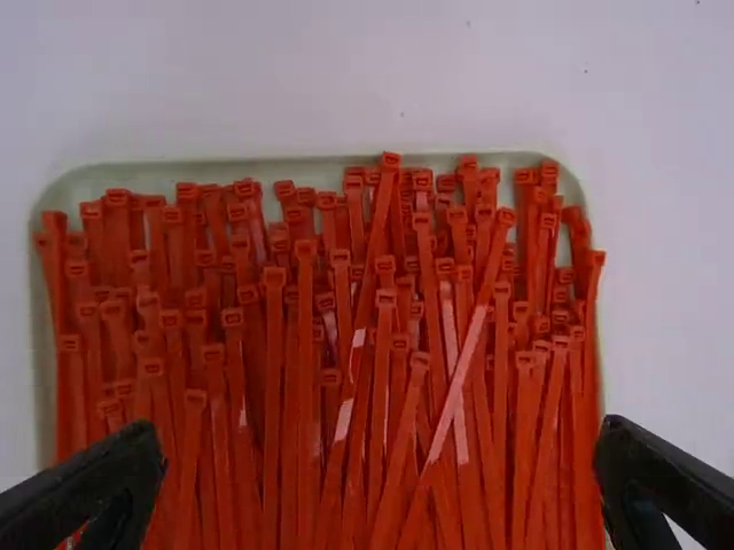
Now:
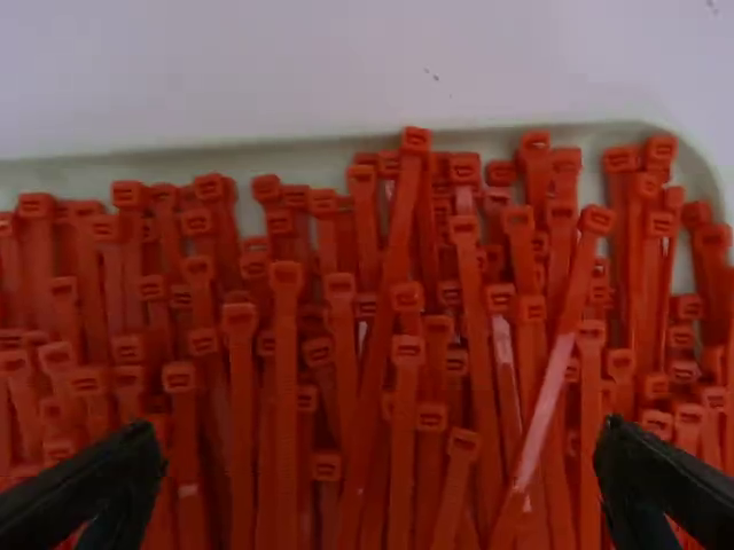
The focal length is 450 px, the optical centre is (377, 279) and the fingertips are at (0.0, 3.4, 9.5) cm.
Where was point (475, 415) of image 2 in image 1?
[427, 343]
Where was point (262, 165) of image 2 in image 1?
[281, 173]
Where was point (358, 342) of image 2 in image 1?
[351, 295]
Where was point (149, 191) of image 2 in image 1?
[202, 190]
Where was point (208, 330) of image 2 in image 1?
[250, 286]
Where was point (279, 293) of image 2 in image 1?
[301, 262]
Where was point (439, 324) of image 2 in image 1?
[406, 283]
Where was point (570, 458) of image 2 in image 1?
[488, 372]
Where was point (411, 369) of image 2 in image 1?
[388, 311]
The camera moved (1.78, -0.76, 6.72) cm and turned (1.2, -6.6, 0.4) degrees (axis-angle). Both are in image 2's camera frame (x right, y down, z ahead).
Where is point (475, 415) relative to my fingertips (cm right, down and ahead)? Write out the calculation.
In image 1: (427, 343)
Lens distortion: small
With the camera's turn undone = (427, 343) rotated by (-1.2, 6.6, -0.4) degrees = (481, 353)
Shift in y = 353 − 415 = -62 px
Pixels from centre = 353 − 279 = 74 px
Depth = (focal length × move down − pixels from centre × move ahead) ÷ shift = (450 × (-0.76) − 74 × 6.72) ÷ (-62) = (-342 − 497.28) ÷ (-62) = -839.28 ÷ (-62) = 13.5 cm
Right of the camera = (x − centre x) × depth ÷ focal length = (475 − 377) × 13.5 ÷ 450 = 2.9 cm
Down from the camera = (y − centre y) × depth ÷ focal length = (415 − 279) × 13.5 ÷ 450 = 4.1 cm
Offset = (right, down, depth) − fingertips = (2.9, 4.1, 13.5) − (0.0, 3.4, 9.5) = (2.9, 0.7, 4.0) cm
Would closing now pinch that exact spot? no
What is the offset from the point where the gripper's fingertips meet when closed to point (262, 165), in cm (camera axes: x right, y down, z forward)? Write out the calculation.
In image 1: (281, 173)
Lens distortion: small
With the camera's turn undone = (281, 173) rotated by (-1.2, 6.6, -0.4) degrees = (334, 185)
Shift in x = 334 − 262 = 72 px
Pixels from centre = 334 − 377 = -43 px
Depth = (focal length × move right − pixels from centre × move ahead) ÷ shift = (450 × 1.78 − (-43) × 6.72) ÷ 72 = (801 − (-288.96)) ÷ 72 = 1089.96 ÷ 72 = 15.1 cm
Right of the camera = (x − centre x) × depth ÷ focal length = (262 − 377) × 15.1 ÷ 450 = -3.9 cm
Down from the camera = (y − centre y) × depth ÷ focal length = (165 − 279) × 15.1 ÷ 450 = -3.8 cm
Offset = (right, down, depth) − fingertips = (-3.9, -3.8, 15.1) − (0.0, 3.4, 9.5) = (-3.9, -7.2, 5.6) cm
Would closing now pinch that exact spot? no
